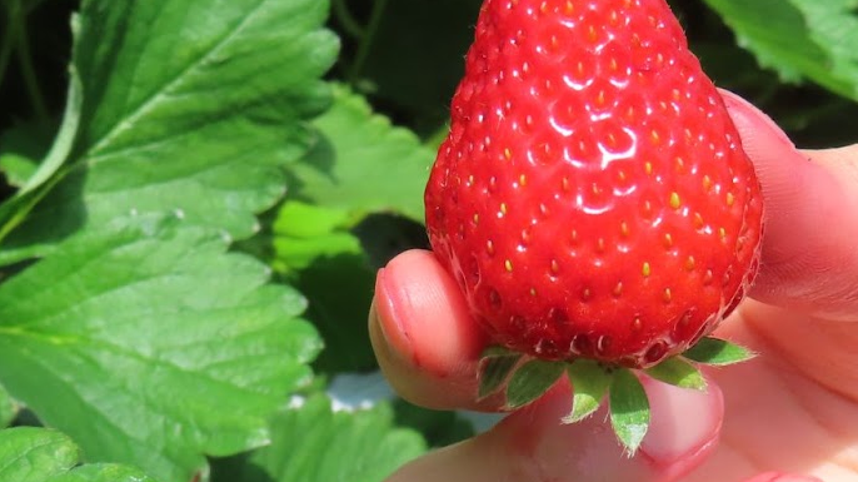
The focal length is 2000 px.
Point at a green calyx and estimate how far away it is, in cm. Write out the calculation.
Location: (600, 382)
Edge pixels: (477, 388), (753, 356)
Apparent span = sqrt((753 - 477)^2 + (388 - 356)^2) = 278 px
True span: about 3.2 cm
Depth = focal length * true span / apparent span = 2000 * 3.2 / 278 = 23.0 cm
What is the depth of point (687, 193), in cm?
22.5
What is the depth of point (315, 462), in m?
0.36
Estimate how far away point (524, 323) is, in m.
0.23
